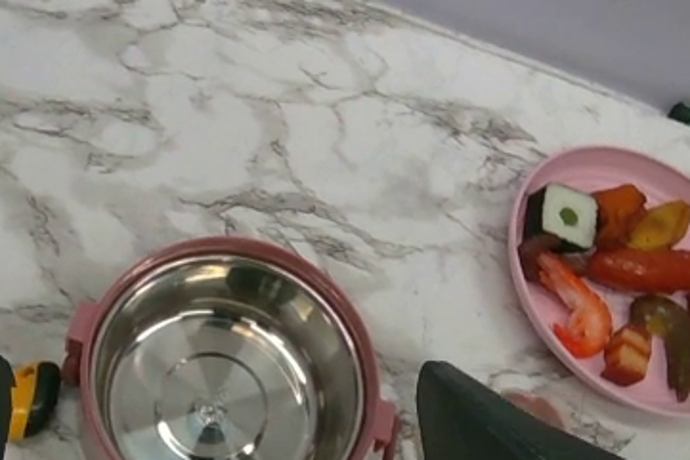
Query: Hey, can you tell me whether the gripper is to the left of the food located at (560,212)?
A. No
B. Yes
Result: B
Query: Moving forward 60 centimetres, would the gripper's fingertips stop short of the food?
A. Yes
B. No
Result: B
